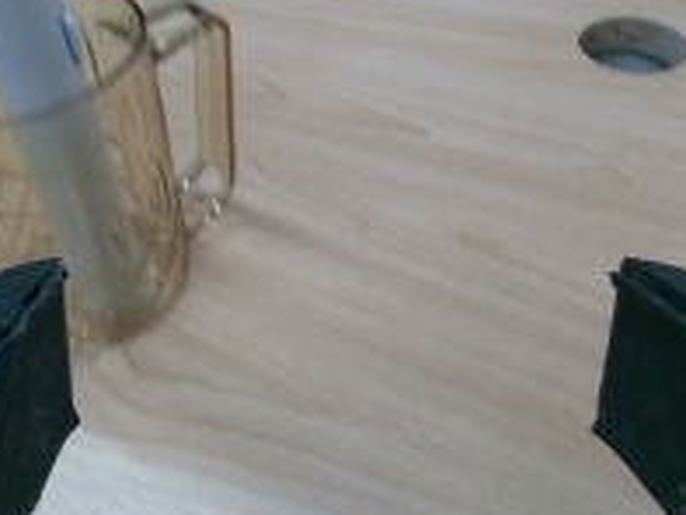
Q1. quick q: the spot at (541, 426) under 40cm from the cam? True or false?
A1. true

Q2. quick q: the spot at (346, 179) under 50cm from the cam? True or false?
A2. true

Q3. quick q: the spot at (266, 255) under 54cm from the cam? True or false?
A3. true

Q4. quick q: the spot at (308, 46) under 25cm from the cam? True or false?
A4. false

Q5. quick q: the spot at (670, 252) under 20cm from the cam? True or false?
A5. false

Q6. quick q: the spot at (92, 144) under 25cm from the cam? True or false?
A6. true

